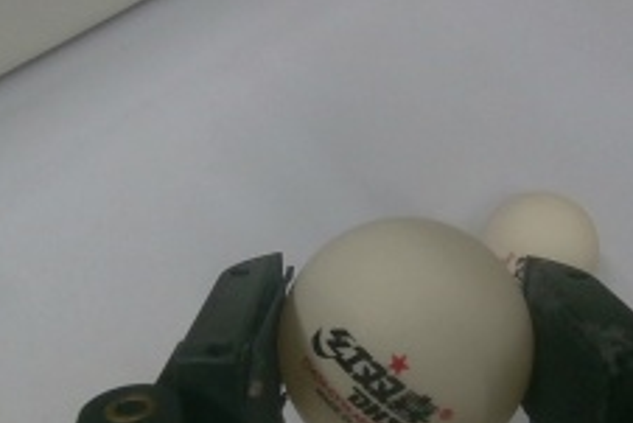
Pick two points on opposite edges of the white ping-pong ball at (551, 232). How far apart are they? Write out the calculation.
Real size ≈ 3.5 cm
Opposite edges: (485, 232), (595, 232)
Size in pixels = 595 − 485 = 110 px
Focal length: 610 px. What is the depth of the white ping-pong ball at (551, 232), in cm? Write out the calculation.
Depth = focal length × real size ÷ size in pixels = 610 × 3.5 ÷ 110 = 19.4 cm
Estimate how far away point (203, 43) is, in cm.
28.2
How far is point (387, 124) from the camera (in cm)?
26.2
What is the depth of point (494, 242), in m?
0.202
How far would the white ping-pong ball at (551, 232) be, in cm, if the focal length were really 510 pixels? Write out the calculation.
Depth = focal length × real size ÷ size in pixels = 510 × 3.5 ÷ 110 = 16.2 cm
